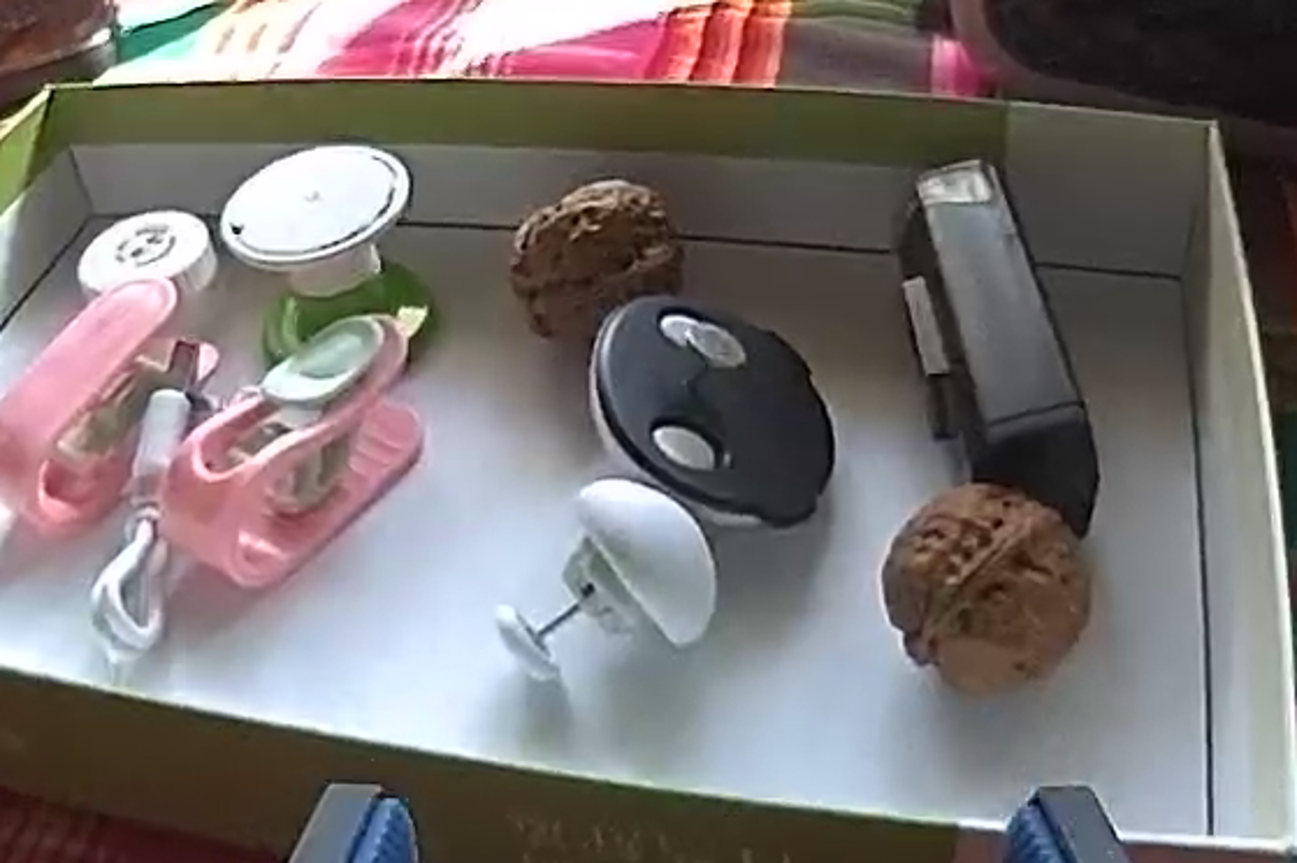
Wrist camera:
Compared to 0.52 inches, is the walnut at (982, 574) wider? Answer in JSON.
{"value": true}
